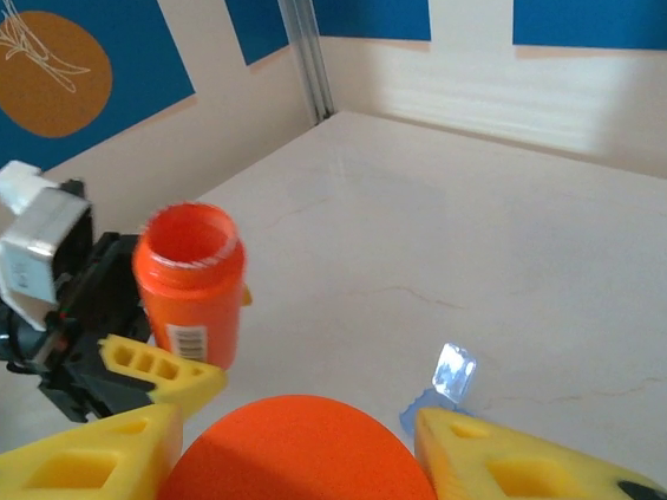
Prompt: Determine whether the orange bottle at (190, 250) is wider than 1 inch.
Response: yes

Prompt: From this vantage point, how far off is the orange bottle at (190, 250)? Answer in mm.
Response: Approximately 219 millimeters.

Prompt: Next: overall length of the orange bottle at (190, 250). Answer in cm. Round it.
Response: I'd guess 8 centimeters.

